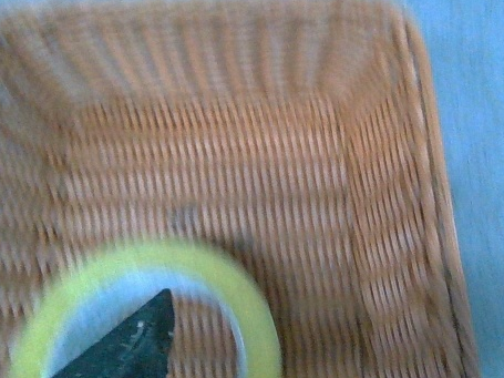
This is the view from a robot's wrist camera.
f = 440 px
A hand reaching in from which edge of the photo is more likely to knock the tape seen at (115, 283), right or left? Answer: left
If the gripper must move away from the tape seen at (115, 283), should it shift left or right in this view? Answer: right
